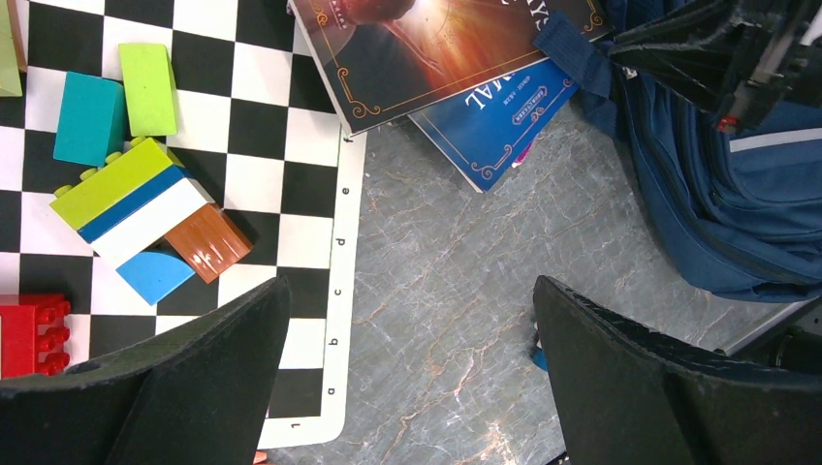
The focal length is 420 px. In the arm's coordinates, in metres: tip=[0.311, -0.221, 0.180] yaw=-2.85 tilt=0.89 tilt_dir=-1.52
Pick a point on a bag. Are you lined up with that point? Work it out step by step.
Bag: pixel (729, 188)
Going straight down, the gripper lands at: (349, 252)
Error right in the image ≈ 0.293 m
Error up in the image ≈ 0.049 m
Image right, in the arm's axes = (cos(yaw), sin(yaw)) = (cos(-2.85), sin(-2.85)) = (-0.958, -0.287)
Image up, in the arm's axes = (-sin(yaw), cos(yaw)) = (0.287, -0.958)
Move = error right × image right + error up × image up = 0.293 × (-0.958, -0.287) + 0.049 × (0.287, -0.958) = (-0.267, -0.131) m
New position = tip + move = (0.311, -0.221) + (-0.267, -0.131) = (0.044, -0.352) m
Distance to move = √((-0.267)² + (-0.131)²) = 0.297 m
Lined up (within 0.02 m)? 0.297 ≥ 0.02, so no
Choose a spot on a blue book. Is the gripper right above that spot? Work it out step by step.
Blue book: pixel (481, 125)
Going straight down, the gripper lands at: (349, 252)
Error right in the image ≈ 0.089 m
Error up in the image ≈ 0.091 m
Image right, in the arm's axes = (cos(yaw), sin(yaw)) = (cos(-2.85), sin(-2.85)) = (-0.958, -0.287)
Image up, in the arm's axes = (-sin(yaw), cos(yaw)) = (0.287, -0.958)
Move = error right × image right + error up × image up = 0.089 × (-0.958, -0.287) + 0.091 × (0.287, -0.958) = (-0.059, -0.113) m
New position = tip + move = (0.311, -0.221) + (-0.059, -0.113) = (0.252, -0.334) m
Distance to move = √((-0.059)² + (-0.113)²) = 0.127 m
Lined up (within 0.02 m)? 0.127 ≥ 0.02, so no
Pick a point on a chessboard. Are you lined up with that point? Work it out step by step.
Chessboard: pixel (264, 149)
Going straight down, the gripper lands at: (349, 252)
Error right in the image ≈ -0.059 m
Error up in the image ≈ 0.073 m
Image right, in the arm's axes = (cos(yaw), sin(yaw)) = (cos(-2.85), sin(-2.85)) = (-0.958, -0.287)
Image up, in the arm's axes = (-sin(yaw), cos(yaw)) = (0.287, -0.958)
Move = error right × image right + error up × image up = -0.059 × (-0.958, -0.287) + 0.073 × (0.287, -0.958) = (0.077, -0.053) m
New position = tip + move = (0.311, -0.221) + (0.077, -0.053) = (0.388, -0.274) m
Distance to move = √(0.077² + (-0.053)²) = 0.093 m
Lined up (within 0.02 m)? 0.093 ≥ 0.02, so no
